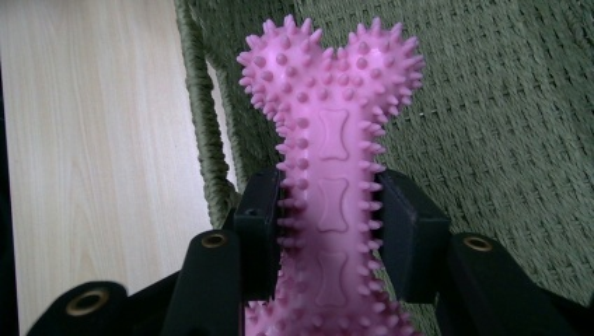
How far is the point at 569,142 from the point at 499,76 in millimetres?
66

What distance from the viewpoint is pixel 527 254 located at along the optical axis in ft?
0.677

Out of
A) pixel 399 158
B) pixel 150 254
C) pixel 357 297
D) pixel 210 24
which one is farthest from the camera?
pixel 150 254

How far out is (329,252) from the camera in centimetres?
7.3

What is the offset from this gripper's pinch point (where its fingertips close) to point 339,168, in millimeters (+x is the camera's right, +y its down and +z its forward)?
(2, -6, -36)

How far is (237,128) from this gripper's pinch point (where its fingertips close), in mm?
89

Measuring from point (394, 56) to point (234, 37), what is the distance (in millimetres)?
213

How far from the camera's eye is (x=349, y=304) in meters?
0.072

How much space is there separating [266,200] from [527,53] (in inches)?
9.98

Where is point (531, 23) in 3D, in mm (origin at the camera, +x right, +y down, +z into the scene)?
(179, -110, 230)

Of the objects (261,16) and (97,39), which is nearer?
(261,16)

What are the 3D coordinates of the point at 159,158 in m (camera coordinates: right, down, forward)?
(-0.120, -0.008, 0.266)

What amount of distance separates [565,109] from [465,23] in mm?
96

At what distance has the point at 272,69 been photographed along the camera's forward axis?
80 mm

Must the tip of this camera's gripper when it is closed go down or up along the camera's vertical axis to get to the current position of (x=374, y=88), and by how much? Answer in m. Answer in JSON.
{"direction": "up", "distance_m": 0.027}

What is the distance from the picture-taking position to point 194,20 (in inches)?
5.87

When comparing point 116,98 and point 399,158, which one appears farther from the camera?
point 116,98

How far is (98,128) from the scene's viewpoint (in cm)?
28.1

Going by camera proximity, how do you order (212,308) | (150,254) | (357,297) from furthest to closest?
(150,254)
(357,297)
(212,308)

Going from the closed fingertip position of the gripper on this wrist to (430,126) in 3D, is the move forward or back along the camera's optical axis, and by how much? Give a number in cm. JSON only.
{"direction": "forward", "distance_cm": 11.7}

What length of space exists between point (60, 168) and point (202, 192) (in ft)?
0.473

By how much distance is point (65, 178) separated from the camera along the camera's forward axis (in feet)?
0.912

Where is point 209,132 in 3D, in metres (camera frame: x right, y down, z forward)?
(-0.038, -0.015, 0.131)

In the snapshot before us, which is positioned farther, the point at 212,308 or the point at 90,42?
the point at 90,42

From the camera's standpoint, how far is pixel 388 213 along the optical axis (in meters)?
0.079

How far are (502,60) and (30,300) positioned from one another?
43.6 cm

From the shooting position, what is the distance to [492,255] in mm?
61
